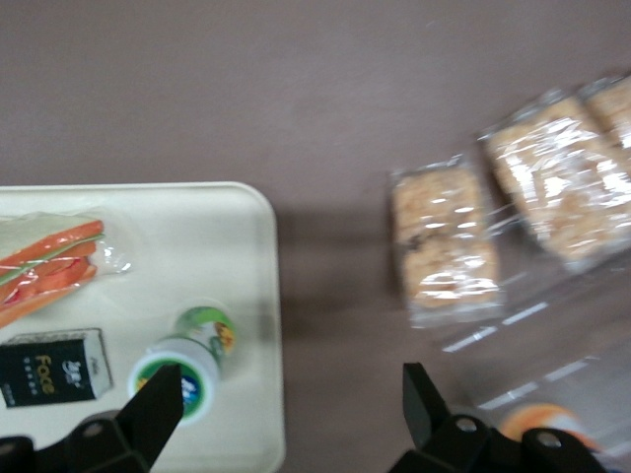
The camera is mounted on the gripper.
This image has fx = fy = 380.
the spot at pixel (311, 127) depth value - 29.4 centimetres.
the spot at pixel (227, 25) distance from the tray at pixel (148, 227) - 16.7 centimetres.
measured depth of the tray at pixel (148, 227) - 30.5 centimetres.
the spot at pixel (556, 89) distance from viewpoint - 29.1 centimetres.
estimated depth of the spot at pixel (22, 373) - 29.4 centimetres.
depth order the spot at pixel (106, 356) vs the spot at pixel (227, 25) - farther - The spot at pixel (106, 356).
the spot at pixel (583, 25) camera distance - 28.3 centimetres.
